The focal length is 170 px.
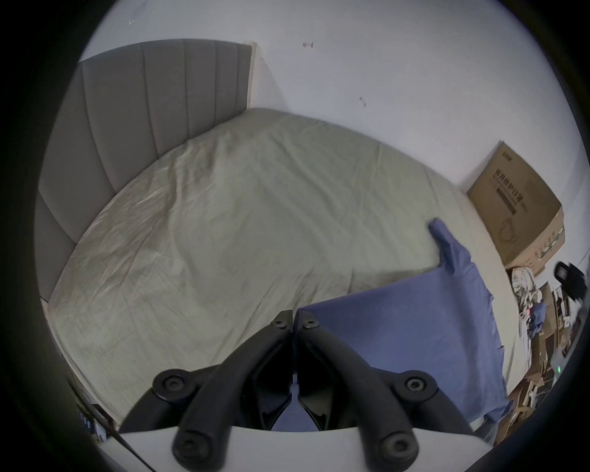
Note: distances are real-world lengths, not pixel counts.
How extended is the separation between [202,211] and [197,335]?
0.199 metres

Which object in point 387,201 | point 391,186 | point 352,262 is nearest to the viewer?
point 352,262

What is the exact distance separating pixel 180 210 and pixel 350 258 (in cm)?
30.9

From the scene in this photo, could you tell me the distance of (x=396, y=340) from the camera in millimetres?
202

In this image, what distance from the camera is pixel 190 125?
0.434m

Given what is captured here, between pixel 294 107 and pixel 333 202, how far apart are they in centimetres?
74.2

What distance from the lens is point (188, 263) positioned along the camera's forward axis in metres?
0.216

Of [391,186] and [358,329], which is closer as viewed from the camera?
[358,329]

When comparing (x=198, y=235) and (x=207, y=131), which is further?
(x=207, y=131)

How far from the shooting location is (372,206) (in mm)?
375

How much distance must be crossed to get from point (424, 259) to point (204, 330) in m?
0.418

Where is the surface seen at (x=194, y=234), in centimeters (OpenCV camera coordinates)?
(-15.9, -0.4, 24.6)

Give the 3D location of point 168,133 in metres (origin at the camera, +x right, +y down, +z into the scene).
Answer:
(-0.369, -0.299, 0.359)

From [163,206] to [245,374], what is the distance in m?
0.333

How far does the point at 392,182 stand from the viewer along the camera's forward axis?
0.481 meters

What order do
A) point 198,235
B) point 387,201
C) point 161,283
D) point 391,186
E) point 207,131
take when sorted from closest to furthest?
point 161,283
point 198,235
point 387,201
point 391,186
point 207,131

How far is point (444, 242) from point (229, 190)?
20.66 inches

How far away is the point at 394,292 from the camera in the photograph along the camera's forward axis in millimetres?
245

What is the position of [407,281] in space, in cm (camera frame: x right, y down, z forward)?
(19.9, 8.0, 26.3)

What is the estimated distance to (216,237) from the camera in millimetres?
250

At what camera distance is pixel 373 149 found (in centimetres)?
63.7

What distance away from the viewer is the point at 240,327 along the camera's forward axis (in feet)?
0.603

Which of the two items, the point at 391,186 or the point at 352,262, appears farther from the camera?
the point at 391,186
